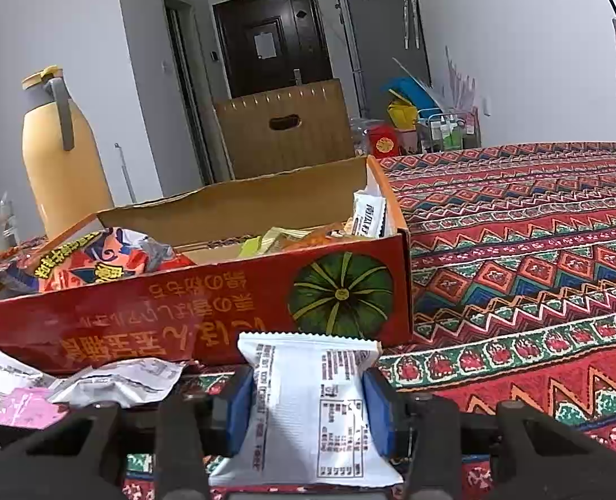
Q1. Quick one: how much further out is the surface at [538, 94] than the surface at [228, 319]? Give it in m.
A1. 0.95 m

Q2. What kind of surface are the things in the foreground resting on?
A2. They are resting on a colorful patterned cloth with zigzags and diamond shapes.

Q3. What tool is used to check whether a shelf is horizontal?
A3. A spirit level

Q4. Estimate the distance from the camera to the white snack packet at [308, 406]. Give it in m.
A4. 0.13 m

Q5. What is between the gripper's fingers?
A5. A white printed packet

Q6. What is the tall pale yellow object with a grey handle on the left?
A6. It looks like a thermos jug.

